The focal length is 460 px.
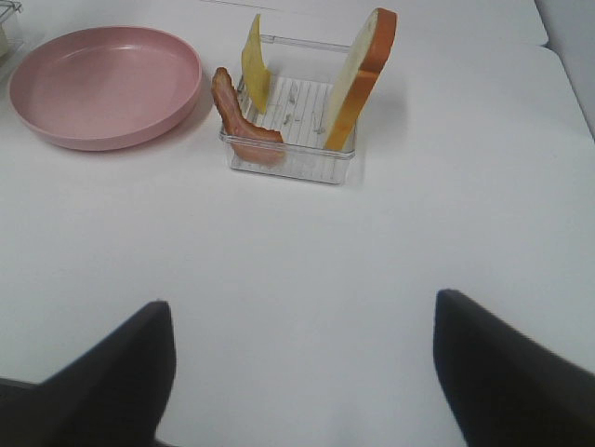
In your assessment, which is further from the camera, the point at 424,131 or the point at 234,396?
the point at 424,131

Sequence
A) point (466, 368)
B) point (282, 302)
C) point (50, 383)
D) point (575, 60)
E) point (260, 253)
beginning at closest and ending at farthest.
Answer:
point (50, 383) → point (466, 368) → point (282, 302) → point (260, 253) → point (575, 60)

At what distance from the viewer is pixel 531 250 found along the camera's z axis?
0.44 metres

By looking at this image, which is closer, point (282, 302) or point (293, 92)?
point (282, 302)

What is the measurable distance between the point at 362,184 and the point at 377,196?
0.82 inches

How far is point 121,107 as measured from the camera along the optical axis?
20.66 inches

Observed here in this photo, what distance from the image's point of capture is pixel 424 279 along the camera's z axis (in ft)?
1.34

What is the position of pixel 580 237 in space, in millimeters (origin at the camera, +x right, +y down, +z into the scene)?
(271, 30, 449)

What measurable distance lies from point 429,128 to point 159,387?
1.604 ft

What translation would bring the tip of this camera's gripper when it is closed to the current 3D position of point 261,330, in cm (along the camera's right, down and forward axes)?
(-2.8, 6.7, 24.8)

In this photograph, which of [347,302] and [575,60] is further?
[575,60]

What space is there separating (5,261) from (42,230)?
38mm

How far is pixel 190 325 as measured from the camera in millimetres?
369

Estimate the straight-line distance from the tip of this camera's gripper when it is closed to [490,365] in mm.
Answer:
47

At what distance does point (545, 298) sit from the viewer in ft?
1.32

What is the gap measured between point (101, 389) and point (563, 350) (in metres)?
0.39

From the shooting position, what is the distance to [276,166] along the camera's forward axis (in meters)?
0.46

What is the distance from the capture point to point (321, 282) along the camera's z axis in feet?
1.31

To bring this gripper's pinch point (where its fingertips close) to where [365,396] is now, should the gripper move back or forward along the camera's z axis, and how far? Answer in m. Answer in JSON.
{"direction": "forward", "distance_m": 0.220}

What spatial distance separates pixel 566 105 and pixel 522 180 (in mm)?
163

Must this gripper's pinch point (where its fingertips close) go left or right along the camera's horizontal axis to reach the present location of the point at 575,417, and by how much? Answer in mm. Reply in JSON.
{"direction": "right", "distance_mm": 38}

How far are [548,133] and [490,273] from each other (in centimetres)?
22.9

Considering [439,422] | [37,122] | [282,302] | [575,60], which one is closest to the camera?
[439,422]

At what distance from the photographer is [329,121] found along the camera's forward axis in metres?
0.50

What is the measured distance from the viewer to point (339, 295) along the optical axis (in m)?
0.39

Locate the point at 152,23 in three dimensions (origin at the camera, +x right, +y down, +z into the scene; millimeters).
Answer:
(-200, -252, 647)

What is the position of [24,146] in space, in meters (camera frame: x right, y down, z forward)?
(-0.281, -0.062, 0.484)
